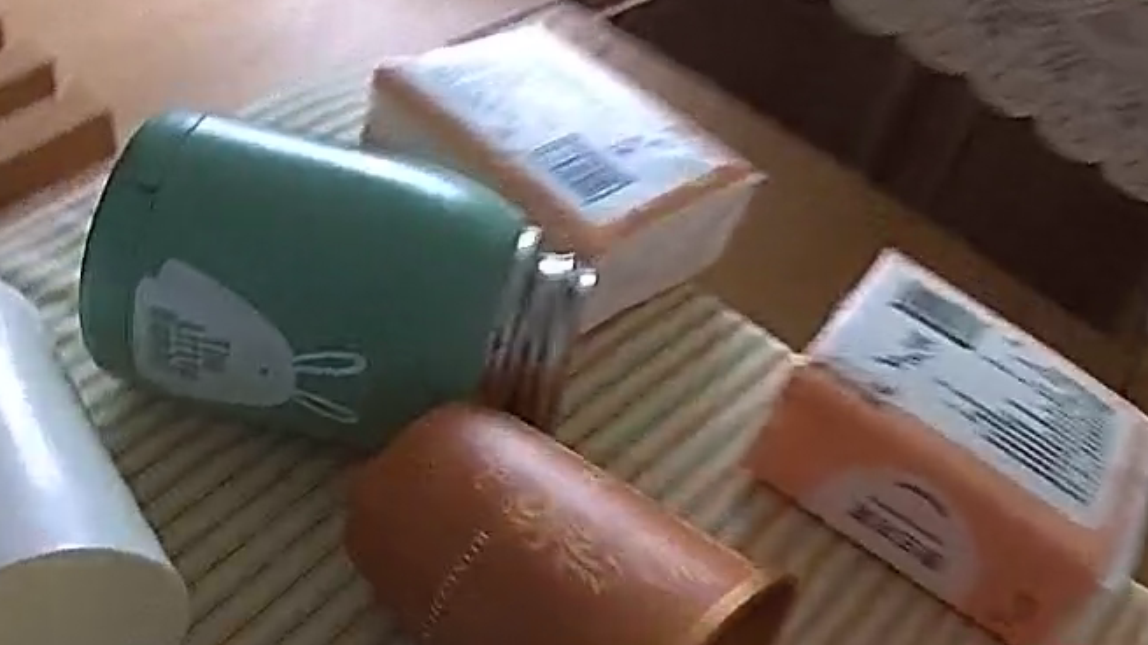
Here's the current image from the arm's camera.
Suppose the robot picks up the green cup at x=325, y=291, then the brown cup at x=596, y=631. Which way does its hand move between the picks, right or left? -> right
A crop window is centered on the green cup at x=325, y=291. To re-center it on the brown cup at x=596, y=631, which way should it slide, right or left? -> right
